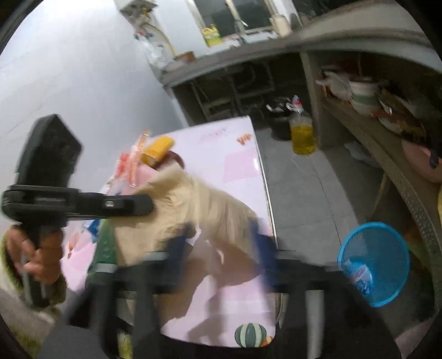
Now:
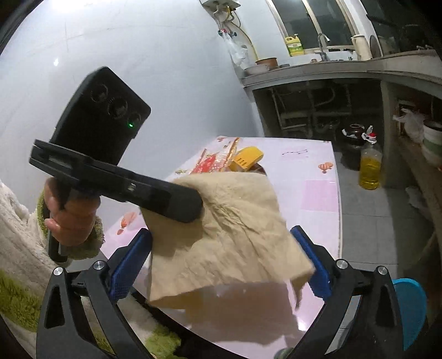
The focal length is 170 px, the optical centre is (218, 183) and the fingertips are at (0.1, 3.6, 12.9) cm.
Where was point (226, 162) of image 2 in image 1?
[138, 155]
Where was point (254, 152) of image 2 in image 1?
[163, 140]
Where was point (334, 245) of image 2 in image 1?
[263, 207]
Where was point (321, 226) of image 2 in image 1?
[246, 192]
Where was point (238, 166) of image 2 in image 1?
[149, 158]
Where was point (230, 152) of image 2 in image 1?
[140, 146]
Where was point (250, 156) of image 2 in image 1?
[160, 145]
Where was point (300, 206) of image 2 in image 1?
[223, 180]
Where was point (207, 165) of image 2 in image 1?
[122, 164]
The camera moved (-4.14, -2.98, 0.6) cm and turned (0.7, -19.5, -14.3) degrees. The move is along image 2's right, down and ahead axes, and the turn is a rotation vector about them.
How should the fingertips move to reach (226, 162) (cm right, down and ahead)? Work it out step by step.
In image 1: (138, 155)
Lens distortion: too large to triangulate
Estimated depth ≈ 30.0 cm
Right of the camera = (x - centre x) * depth / focal length = (226 - 218) * 30.0 / 170 = 1.4 cm
Down from the camera = (y - centre y) * depth / focal length = (162 - 183) * 30.0 / 170 = -3.7 cm
From the fingertips = (right, down, depth) - fingertips = (1.4, -3.7, 30.0) - (0.1, 3.6, 12.9) = (1.3, -7.3, 17.1) cm
Between the fingers? no
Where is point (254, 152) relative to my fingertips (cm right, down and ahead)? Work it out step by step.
In image 1: (163, 140)
Lens distortion: too large to triangulate
Estimated depth ≈ 33.2 cm
Right of the camera ≈ 7.1 cm
Down from the camera ≈ -6.2 cm
From the fingertips = (right, down, depth) - fingertips = (7.1, -6.2, 33.2) - (0.1, 3.6, 12.9) = (7.0, -9.8, 20.3) cm
Between the fingers? no
